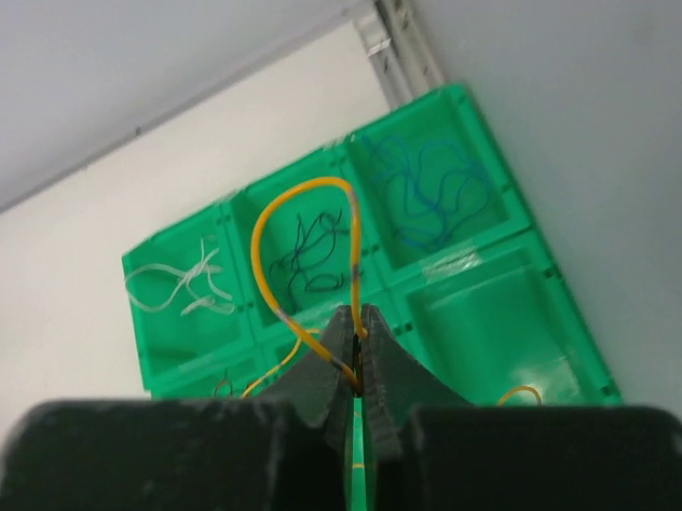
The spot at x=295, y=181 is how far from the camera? ~19.0 inches
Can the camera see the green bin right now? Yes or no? yes
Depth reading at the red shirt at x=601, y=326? not visible
